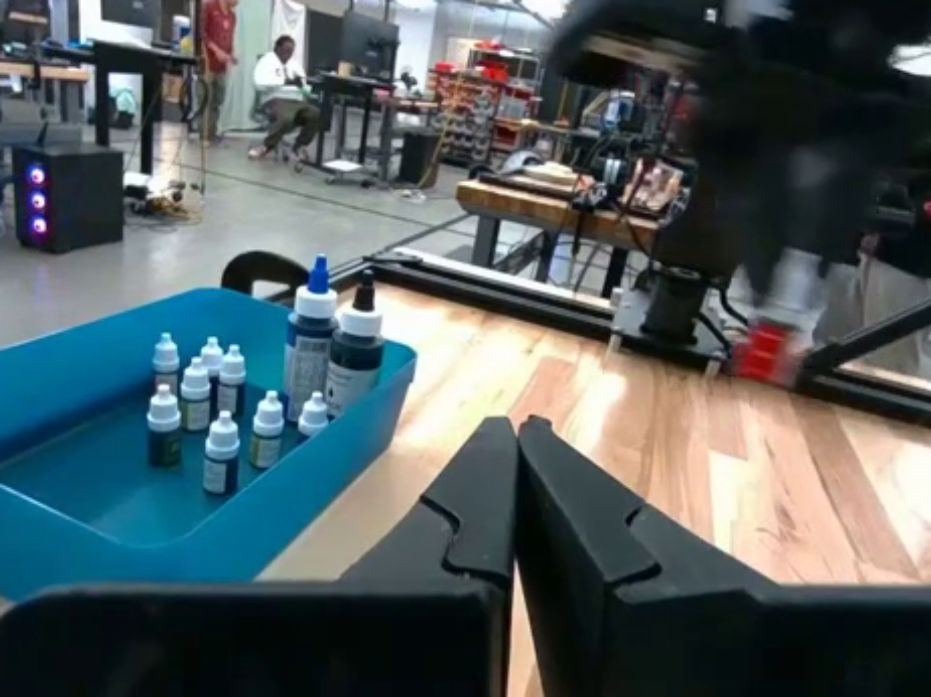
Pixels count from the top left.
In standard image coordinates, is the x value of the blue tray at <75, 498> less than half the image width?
yes

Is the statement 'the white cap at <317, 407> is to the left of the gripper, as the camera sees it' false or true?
true

